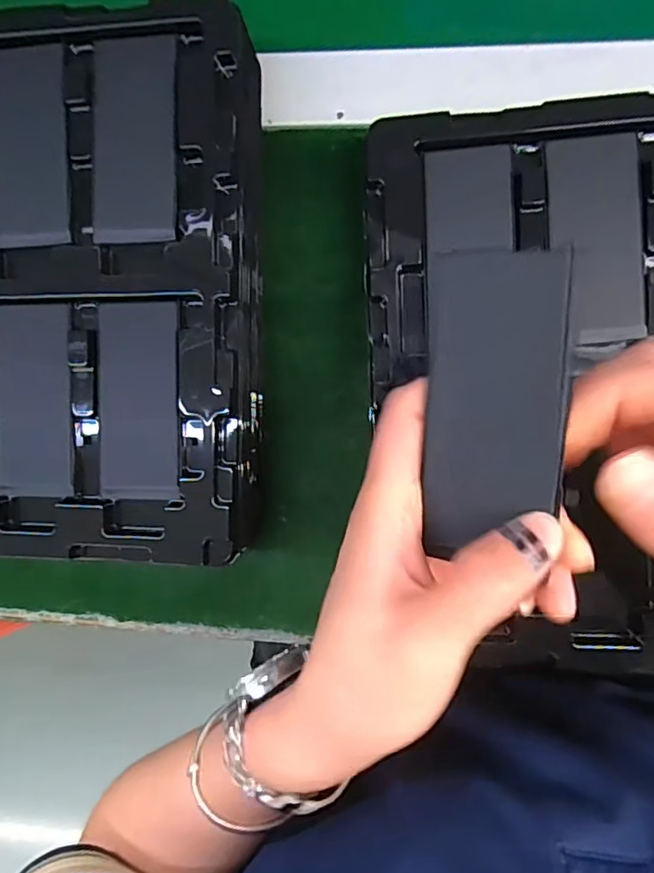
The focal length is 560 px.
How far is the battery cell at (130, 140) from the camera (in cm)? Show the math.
Edges: (135, 37), (134, 243)
Real size ≈ 10.2 cm
Size in the image = √((135 − 134)² + (243 − 37)²) = 206 px
Depth = focal length × real size ÷ size in the image = 560 × 10.2 ÷ 206 = 27.7 cm
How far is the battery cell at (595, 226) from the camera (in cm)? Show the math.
Edges: (591, 136), (602, 342)
Real size ≈ 9.9 cm
Size in the image = √((602 − 591)² + (342 − 136)²) = 206 px
Depth = focal length × real size ÷ size in the image = 560 × 9.9 ÷ 206 = 26.9 cm
